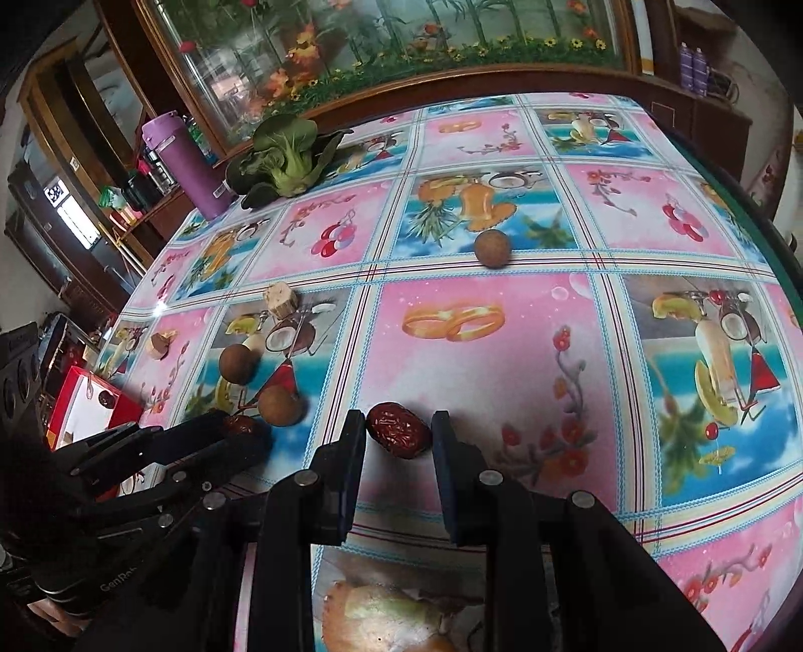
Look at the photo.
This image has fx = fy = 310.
With a depth crop keeping only points farther than some threshold, which of the purple bottle at (199,184) or the wrinkled red date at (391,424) could be kept while the other is removed?
The purple bottle
If someone viewed this photo upside down, would the wrinkled red date look lower than the small brown round fruit at (492,245) to them?
No
Which way would a fan aimed from the wrinkled red date at the purple bottle at (199,184) push the air, left or right as seen by the camera?
Left
Counting sideways only, which of the purple bottle at (199,184) or the wrinkled red date sits farther from the left side of the frame?
The wrinkled red date
Would the wrinkled red date have a smaller row number than the purple bottle at (199,184) in an image array where row 0 is the top?
No
